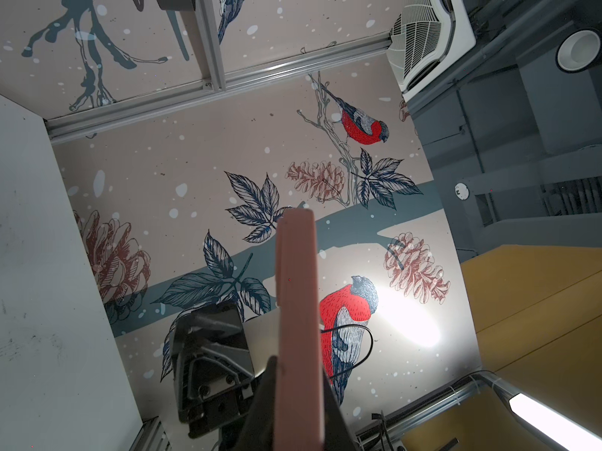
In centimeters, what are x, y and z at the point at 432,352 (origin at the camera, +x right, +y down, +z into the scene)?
(39.8, 36.0, 79.7)

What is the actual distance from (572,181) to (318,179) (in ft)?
6.058

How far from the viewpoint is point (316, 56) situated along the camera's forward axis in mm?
727

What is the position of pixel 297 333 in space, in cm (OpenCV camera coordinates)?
(-0.1, 2.7, 6.9)

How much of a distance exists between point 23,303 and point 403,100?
969mm

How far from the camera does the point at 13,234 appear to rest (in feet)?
1.315

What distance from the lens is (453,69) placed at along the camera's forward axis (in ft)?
6.242

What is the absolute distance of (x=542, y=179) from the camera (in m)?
1.714

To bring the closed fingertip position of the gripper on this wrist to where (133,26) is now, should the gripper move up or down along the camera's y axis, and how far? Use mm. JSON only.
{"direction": "up", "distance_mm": 397}

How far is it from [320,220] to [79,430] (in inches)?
24.43

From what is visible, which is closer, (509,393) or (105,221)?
(105,221)

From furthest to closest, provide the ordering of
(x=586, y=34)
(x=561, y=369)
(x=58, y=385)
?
(x=586, y=34), (x=561, y=369), (x=58, y=385)

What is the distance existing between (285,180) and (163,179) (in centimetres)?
32.3

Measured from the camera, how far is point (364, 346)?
2.454ft

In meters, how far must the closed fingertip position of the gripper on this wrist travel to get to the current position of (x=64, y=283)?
0.597

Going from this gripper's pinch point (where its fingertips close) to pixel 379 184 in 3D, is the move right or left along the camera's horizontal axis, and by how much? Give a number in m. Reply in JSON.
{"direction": "right", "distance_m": 0.231}

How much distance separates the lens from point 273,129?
71.3 cm

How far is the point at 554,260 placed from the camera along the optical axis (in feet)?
4.575

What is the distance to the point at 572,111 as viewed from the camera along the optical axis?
5.047 ft

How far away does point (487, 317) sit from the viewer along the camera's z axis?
111.9cm

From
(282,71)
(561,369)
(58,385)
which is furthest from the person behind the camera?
(561,369)

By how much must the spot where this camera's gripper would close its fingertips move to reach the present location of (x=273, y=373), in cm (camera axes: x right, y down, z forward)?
(-0.5, -0.5, -1.4)

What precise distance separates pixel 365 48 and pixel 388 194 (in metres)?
0.418

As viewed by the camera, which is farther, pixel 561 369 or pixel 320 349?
pixel 561 369

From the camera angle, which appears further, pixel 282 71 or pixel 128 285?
pixel 282 71

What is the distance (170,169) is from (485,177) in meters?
2.339

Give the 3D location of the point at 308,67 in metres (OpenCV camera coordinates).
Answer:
(0.020, -0.432, 0.735)
